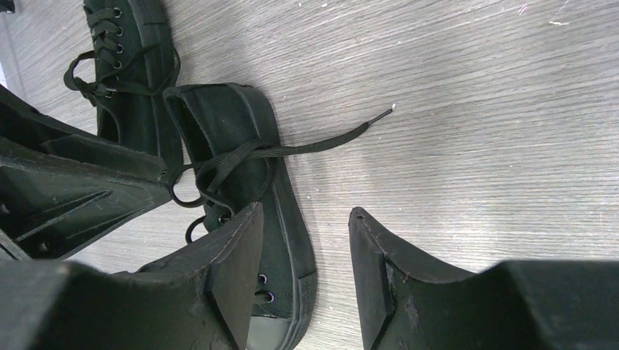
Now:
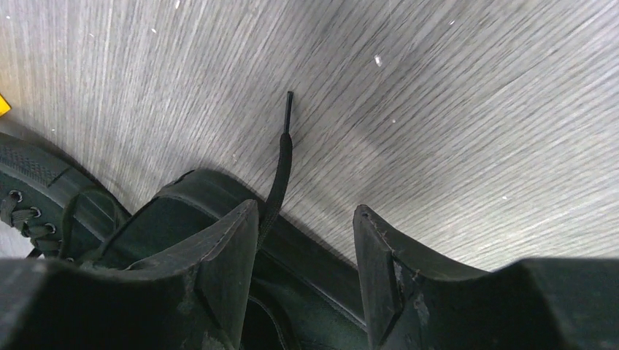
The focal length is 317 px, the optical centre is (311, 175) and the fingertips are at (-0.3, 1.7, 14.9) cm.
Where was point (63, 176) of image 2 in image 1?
[156, 25]
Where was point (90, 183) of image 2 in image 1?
[168, 43]
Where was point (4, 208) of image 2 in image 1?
[101, 14]
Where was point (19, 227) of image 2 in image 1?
[97, 31]
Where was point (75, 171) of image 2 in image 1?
[165, 28]
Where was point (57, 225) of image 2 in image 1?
[127, 50]
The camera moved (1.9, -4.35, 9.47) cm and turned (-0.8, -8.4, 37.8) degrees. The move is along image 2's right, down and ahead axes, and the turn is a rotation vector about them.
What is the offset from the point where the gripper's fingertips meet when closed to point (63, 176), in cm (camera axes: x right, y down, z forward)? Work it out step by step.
In image 1: (156, 25)
Lens distortion: small
With the camera's turn undone = (156, 25) rotated by (0.8, 8.4, -37.8) degrees = (152, 135)
Parallax in x = 152 − 63 = 89 px
Pixels from centre = 152 − 311 = -159 px
Depth = (focal length × move right − pixels from centre × move ahead) / parallax = (317 × 1.9 − (-159) × 9.47) / 89 = (602.3 − (-1505.73)) / 89 = 2108.03 / 89 = 23.7 cm
Right of the camera ≈ -18.8 cm
Down from the camera ≈ 0.1 cm
Offset = (right, down, depth) − fingertips = (-18.8, 0.1, 23.7) − (-0.3, 1.7, 14.9) = (-18.5, -1.6, 8.8) cm
Between the fingers? no
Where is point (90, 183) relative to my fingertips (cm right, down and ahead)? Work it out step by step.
In image 1: (168, 43)
Lens distortion: small
With the camera's turn undone = (168, 43) rotated by (0.8, 8.4, -37.8) degrees = (170, 141)
Parallax in x = 170 − 90 = 80 px
Pixels from centre = 170 − 311 = -141 px
Depth = (focal length × move right − pixels from centre × move ahead) / parallax = (317 × 1.9 − (-141) × 9.47) / 80 = (602.3 − (-1335.27)) / 80 = 1937.57 / 80 = 24.2 cm
Right of the camera ≈ -17.1 cm
Down from the camera ≈ 0.6 cm
Offset = (right, down, depth) − fingertips = (-17.1, 0.6, 24.2) − (-0.3, 1.7, 14.9) = (-16.8, -1.1, 9.3) cm
Between the fingers? no
